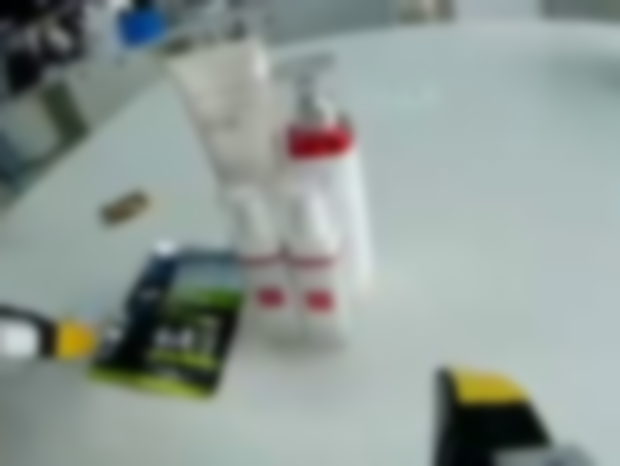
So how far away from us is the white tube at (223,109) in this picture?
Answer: 0.217 m, roughly.
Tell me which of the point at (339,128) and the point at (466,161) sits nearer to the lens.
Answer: Should be the point at (339,128).
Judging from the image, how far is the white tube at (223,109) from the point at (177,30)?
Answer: Looks like 2.768 m.
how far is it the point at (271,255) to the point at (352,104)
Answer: Approximately 0.439 m.
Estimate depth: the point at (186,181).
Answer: 0.486 m.
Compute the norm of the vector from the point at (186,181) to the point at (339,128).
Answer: My estimate is 0.327 m.
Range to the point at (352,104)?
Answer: It's roughly 0.583 m from the lens.
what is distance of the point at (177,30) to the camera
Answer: About 2.435 m.
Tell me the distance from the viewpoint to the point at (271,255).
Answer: Somewhere near 0.209 m.
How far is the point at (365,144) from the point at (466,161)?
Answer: 0.130 m or so.
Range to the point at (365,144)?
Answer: Close to 0.469 m.
